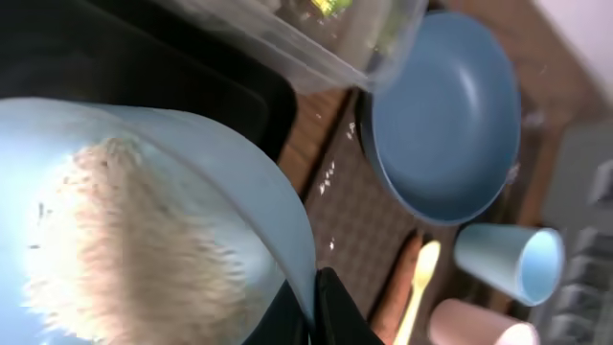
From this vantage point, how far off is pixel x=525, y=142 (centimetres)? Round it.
43
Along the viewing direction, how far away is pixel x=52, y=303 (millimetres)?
113
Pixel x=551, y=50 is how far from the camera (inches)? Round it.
18
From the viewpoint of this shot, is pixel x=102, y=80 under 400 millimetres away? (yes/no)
yes
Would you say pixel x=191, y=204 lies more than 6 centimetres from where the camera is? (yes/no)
yes
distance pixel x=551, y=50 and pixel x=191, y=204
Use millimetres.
551
